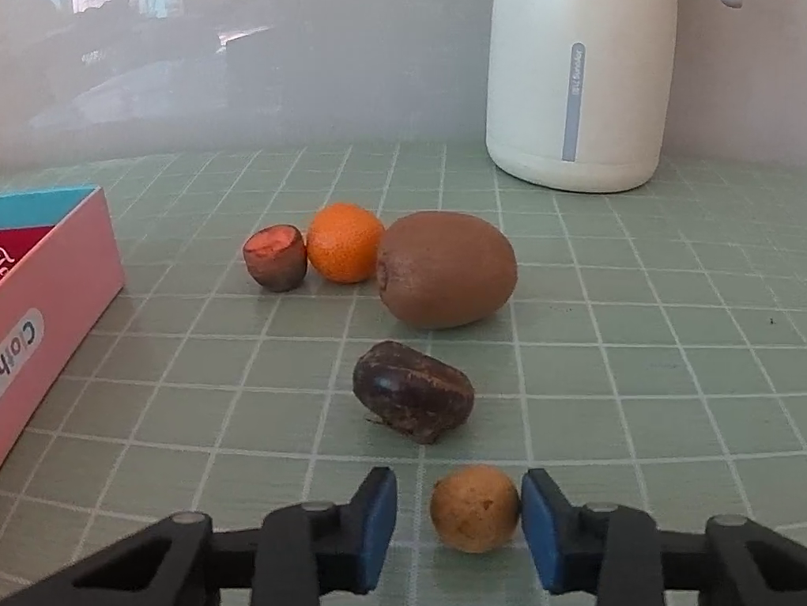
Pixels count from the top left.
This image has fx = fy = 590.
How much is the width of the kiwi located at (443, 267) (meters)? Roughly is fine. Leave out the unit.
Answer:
0.06
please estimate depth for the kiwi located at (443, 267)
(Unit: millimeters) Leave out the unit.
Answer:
232
